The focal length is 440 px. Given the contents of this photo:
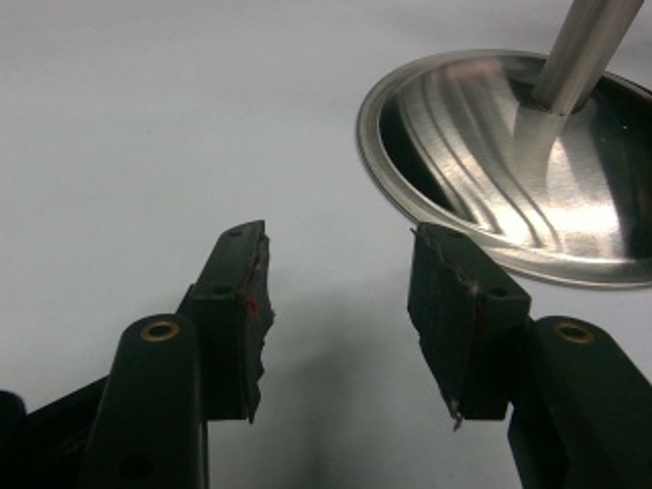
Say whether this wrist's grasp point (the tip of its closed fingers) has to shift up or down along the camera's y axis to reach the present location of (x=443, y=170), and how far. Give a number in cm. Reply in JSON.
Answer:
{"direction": "up", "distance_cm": 3.0}

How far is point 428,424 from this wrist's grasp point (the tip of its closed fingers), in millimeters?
50

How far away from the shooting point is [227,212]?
0.158 meters

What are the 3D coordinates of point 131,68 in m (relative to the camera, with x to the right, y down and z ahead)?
(-0.099, -0.090, 0.219)

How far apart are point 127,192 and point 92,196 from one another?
0.51 inches

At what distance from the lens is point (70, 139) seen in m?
0.182

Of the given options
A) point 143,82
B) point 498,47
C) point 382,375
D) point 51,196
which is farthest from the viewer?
point 498,47

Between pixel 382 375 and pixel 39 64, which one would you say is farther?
pixel 39 64

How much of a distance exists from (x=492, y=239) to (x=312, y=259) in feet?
0.198

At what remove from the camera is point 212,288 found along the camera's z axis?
0.071m

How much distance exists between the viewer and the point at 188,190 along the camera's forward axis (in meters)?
0.165

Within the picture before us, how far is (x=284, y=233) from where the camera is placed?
6.03 inches

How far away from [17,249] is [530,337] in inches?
6.13

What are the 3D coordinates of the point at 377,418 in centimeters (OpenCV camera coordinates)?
(1.3, 4.5, 11.5)

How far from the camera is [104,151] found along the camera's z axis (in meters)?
0.177

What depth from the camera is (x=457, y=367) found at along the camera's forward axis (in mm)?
78

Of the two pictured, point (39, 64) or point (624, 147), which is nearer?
point (624, 147)

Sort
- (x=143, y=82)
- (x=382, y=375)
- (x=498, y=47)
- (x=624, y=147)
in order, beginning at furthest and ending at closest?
(x=498, y=47)
(x=143, y=82)
(x=624, y=147)
(x=382, y=375)

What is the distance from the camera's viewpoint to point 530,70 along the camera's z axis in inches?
8.51

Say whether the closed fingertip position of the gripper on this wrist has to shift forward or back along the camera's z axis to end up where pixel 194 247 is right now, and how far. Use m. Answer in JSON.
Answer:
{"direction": "forward", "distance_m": 0.036}

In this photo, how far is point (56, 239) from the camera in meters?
0.147

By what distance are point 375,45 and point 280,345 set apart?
18.2 cm

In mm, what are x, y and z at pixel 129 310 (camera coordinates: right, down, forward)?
(-60, 20, 131)

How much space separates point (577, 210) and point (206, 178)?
13.6 cm

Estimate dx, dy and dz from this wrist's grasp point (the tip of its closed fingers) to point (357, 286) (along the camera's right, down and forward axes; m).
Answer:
(0.007, 0.011, 0.029)

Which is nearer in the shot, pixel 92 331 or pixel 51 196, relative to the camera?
pixel 92 331
